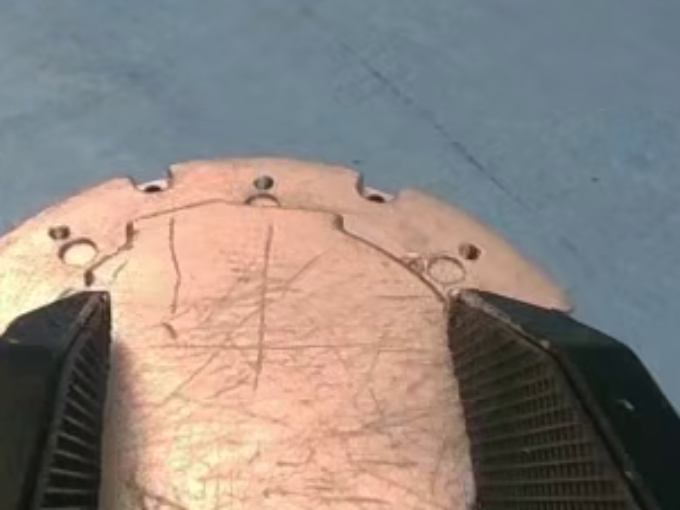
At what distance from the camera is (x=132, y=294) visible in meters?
0.113

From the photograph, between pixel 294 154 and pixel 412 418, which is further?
pixel 294 154

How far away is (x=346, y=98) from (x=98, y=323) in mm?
143

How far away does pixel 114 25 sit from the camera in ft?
0.830

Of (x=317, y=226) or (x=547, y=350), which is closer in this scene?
(x=547, y=350)

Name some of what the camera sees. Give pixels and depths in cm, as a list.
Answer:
- lid (258, 353): 10.8 cm

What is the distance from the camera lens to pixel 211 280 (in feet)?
0.378

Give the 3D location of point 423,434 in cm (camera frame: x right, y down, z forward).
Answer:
(0.9, 2.0, 10.2)

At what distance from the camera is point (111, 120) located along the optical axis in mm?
223

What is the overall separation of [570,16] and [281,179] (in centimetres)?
15.6

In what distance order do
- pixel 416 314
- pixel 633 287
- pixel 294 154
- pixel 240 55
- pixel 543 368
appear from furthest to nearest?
pixel 240 55
pixel 294 154
pixel 633 287
pixel 416 314
pixel 543 368

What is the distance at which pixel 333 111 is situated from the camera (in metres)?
0.227

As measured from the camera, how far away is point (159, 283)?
115 millimetres

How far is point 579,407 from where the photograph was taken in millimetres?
81

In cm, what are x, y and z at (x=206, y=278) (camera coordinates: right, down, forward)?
(-1.7, 0.3, 11.6)

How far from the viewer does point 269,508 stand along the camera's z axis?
92 millimetres

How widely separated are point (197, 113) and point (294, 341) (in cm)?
12.8
